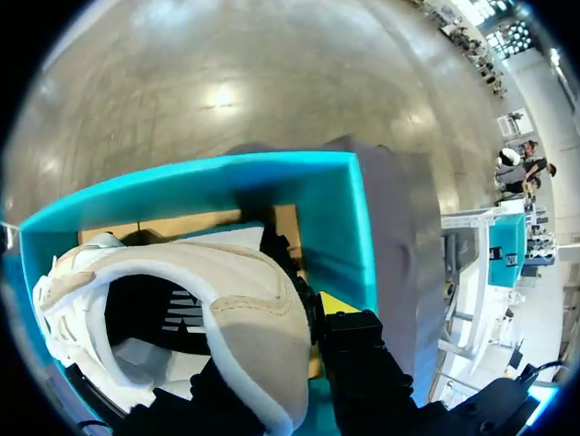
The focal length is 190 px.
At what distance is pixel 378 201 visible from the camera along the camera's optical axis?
0.283 metres

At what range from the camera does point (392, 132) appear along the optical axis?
134.3 centimetres

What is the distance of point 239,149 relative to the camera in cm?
23.6

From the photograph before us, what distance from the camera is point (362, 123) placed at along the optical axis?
4.158ft

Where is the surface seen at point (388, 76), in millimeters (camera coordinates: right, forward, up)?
(1005, 1433, 1511)

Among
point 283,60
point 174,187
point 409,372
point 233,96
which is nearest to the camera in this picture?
point 174,187

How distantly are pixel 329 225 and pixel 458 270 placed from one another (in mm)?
1067

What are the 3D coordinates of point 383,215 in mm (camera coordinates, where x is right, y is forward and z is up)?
(148, 283, 5)

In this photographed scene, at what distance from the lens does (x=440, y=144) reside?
1526 mm

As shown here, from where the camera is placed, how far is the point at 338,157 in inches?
4.47

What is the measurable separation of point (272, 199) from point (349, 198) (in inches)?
3.89

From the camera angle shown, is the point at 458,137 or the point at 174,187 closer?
the point at 174,187

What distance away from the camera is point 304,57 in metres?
1.201

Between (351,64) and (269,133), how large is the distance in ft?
3.774

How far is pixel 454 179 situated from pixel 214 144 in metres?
2.301

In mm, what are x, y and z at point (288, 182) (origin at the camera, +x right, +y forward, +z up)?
(-1, 144, 27)

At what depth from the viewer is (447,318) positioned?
856mm

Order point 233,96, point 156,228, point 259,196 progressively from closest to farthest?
point 259,196 < point 156,228 < point 233,96

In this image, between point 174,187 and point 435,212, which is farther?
point 435,212

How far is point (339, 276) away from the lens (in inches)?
5.95

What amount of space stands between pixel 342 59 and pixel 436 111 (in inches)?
53.56

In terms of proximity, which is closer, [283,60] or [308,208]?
[308,208]

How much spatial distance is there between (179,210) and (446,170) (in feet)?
7.348
